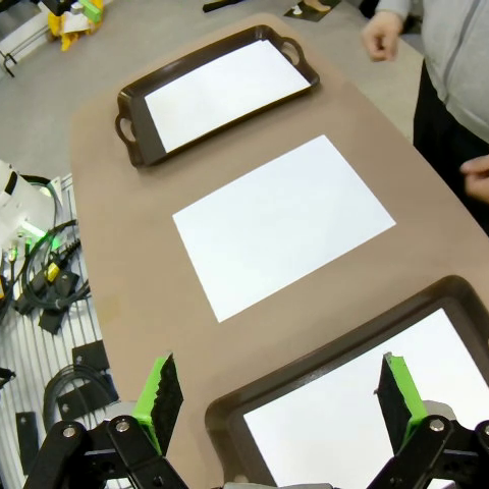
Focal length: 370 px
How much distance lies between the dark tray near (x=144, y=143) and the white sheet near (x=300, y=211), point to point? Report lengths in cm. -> 31.9 cm.
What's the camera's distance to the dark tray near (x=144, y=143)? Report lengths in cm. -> 61.4 cm.
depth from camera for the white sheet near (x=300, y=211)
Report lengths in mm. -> 498 mm.
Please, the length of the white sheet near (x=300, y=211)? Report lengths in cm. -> 26.0 cm.
